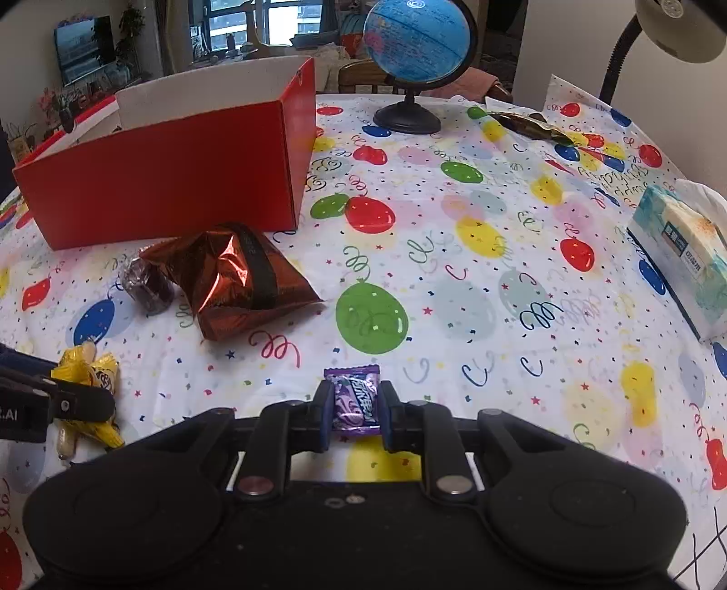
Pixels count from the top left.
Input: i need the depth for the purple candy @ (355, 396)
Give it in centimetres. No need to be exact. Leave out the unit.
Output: 14
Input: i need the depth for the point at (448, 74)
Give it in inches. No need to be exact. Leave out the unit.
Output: 14
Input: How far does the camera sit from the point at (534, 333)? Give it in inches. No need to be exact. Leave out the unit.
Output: 8
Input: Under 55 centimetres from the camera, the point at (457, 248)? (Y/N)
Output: Y
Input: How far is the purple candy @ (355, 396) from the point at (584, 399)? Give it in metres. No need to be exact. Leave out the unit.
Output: 0.14
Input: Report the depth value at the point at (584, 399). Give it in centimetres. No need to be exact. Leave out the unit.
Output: 17
